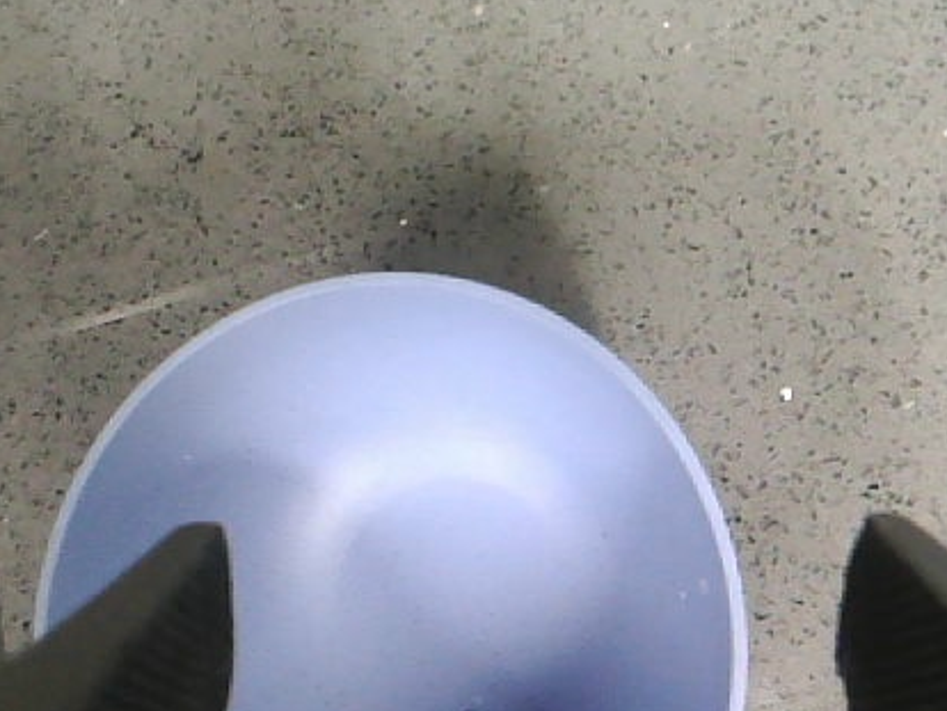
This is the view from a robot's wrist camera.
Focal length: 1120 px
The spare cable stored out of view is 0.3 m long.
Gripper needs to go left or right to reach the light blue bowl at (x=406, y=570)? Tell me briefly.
Going by the photo, left.
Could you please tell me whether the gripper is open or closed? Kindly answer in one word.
Open
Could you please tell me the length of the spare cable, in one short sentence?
The spare cable is 0.3 m long.
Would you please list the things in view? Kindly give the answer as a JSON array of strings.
["light blue bowl", "speckled grey surface", "two dark gripper fingers"]
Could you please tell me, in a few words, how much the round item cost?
Sorry, I can't tell its price.
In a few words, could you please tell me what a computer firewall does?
It filters network traffic.
